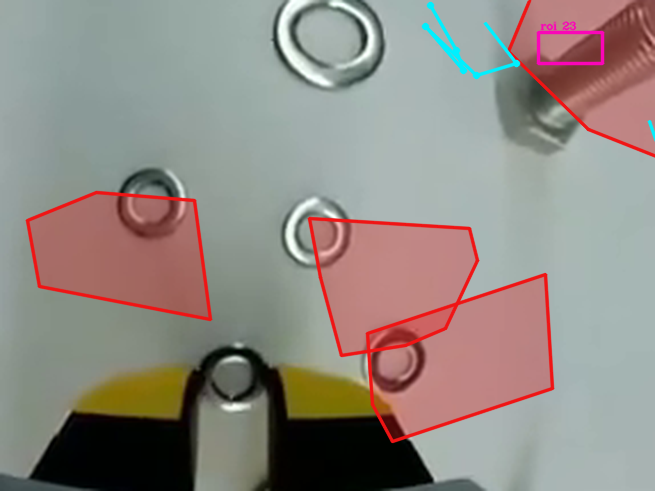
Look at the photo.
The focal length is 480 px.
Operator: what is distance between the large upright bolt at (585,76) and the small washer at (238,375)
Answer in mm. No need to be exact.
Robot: Roughly 124 millimetres.
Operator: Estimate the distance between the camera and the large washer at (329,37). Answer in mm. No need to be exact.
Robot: Roughly 138 millimetres.
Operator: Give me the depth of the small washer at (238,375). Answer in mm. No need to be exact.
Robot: Roughly 126 millimetres.
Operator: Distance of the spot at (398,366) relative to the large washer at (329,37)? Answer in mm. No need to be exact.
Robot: Roughly 99 millimetres.
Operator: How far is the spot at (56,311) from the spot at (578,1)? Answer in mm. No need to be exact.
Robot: Roughly 221 millimetres.
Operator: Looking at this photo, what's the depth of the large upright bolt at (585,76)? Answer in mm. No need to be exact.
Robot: Roughly 116 millimetres.
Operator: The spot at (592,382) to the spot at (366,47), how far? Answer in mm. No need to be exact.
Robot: Roughly 141 millimetres.
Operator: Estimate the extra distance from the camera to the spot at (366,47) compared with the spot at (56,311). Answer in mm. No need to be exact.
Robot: Roughly 25 millimetres.
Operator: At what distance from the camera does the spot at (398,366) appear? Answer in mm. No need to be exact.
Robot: Roughly 136 millimetres.
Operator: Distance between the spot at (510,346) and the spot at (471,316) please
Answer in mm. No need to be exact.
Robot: Roughly 19 millimetres.
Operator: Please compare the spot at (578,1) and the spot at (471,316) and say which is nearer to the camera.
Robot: The spot at (471,316).
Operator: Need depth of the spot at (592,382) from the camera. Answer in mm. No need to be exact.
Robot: Roughly 153 millimetres.
